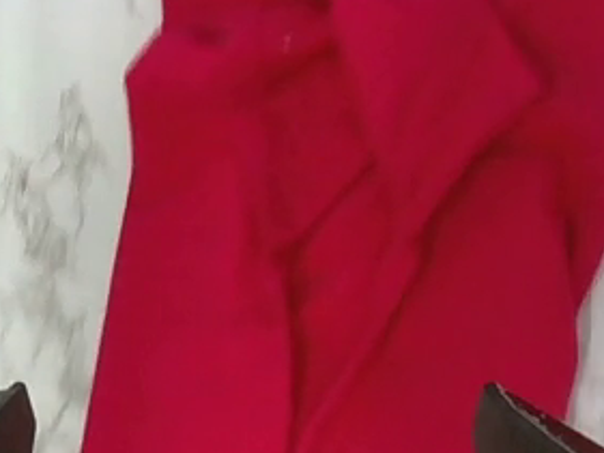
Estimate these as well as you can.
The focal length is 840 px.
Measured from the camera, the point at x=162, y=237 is 38.2 centimetres away.
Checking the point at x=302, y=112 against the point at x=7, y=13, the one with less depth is the point at x=302, y=112.
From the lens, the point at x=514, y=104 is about 31.9 centimetres away.
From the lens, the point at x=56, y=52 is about 42.7 centimetres away.
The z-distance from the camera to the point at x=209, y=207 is 37.1 centimetres.
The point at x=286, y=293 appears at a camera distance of 35.1 centimetres.
